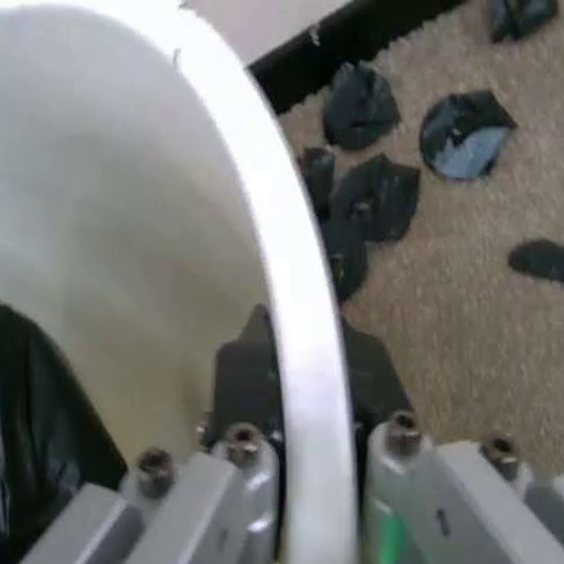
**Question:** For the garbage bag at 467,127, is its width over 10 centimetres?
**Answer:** no

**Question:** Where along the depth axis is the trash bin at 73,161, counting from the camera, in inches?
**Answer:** 6.8 inches

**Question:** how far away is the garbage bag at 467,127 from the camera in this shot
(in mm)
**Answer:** 360 millimetres

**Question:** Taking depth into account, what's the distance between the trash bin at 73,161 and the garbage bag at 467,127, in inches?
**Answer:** 12.7 inches

